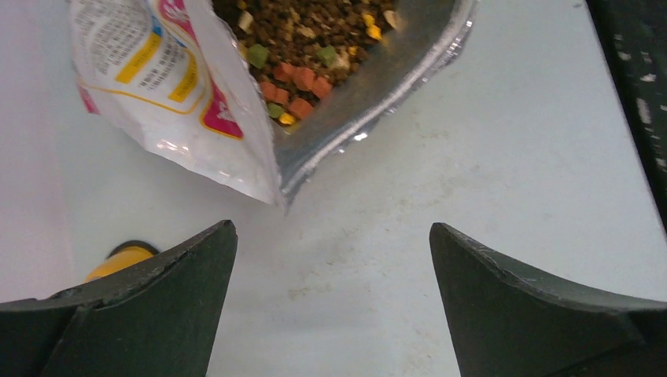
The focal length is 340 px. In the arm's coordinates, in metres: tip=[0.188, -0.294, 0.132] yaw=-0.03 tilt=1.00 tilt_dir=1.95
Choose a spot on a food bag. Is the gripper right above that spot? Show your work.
Food bag: pixel (165, 82)
Going straight down, the gripper lands at: (418, 212)
Error right in the image ~ -0.105 m
Error up in the image ~ 0.080 m
Image right, in the arm's axes = (cos(yaw), sin(yaw)) = (cos(-0.03), sin(-0.03)) = (1.000, -0.030)
Image up, in the arm's axes = (-sin(yaw), cos(yaw)) = (0.030, 1.000)
Move = error right * image right + error up * image up = -0.105 * (1.000, -0.030) + 0.080 * (0.030, 1.000) = (-0.103, 0.083) m
New position = tip + move = (0.188, -0.294) + (-0.103, 0.083) = (0.085, -0.211) m
Distance to move = sqrt((-0.103)**2 + 0.083**2) = 0.132 m
Lined up (within 0.02 m)? 0.132 >= 0.02, so no
